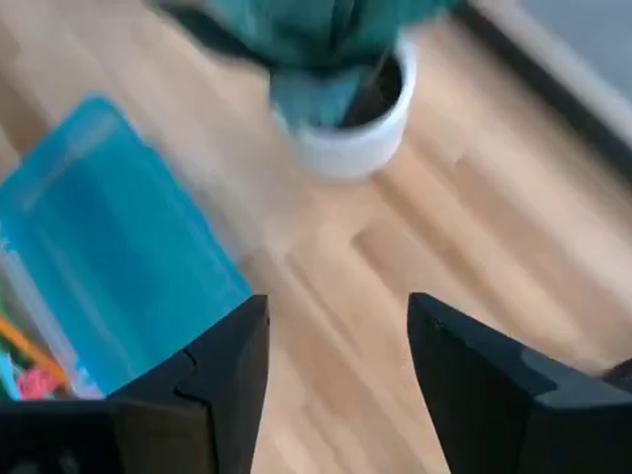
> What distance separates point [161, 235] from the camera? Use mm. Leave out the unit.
349
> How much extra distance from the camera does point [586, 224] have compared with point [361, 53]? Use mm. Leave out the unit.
109
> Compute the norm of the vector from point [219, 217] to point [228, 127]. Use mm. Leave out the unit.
81
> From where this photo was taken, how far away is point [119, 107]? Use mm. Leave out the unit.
378
